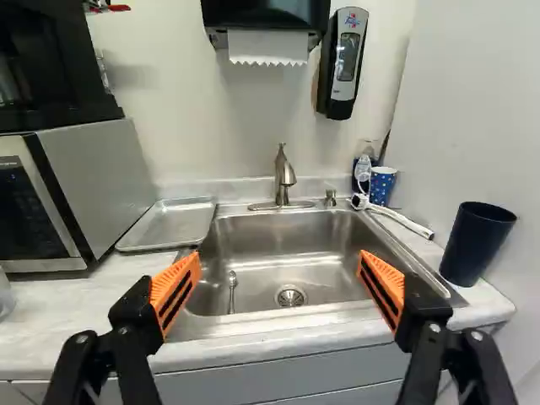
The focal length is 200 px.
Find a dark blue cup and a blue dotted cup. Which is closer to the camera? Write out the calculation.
Dark blue cup: at (477, 245), depth: about 37.8 cm
Blue dotted cup: at (381, 188), depth: about 72.5 cm
Depths: 37.8 < 72.5
Closer to the camera: dark blue cup
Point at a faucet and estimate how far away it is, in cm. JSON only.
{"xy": [284, 177], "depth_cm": 53.2}
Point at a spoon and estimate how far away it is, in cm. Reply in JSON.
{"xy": [232, 285], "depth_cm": 69.7}
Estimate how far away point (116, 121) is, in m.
0.561
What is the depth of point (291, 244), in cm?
79.5
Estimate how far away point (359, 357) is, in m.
0.372
